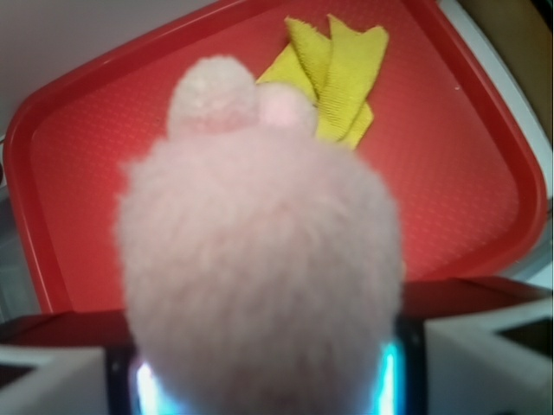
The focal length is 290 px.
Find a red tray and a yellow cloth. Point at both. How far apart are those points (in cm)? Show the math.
Red tray: at (447, 146), depth ≈ 24.4 cm
Yellow cloth: at (335, 69), depth ≈ 24.2 cm
Offset across the image ≈ 11.9 cm
Depth offset = 24.4 - 24.2 = 0.2 cm
Distance = √(offset across the image² + depth offset²) = √(11.9² + 0.2²) = 11.9 cm
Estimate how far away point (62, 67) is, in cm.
25.6
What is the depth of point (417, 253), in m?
0.232
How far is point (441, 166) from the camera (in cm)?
24.1
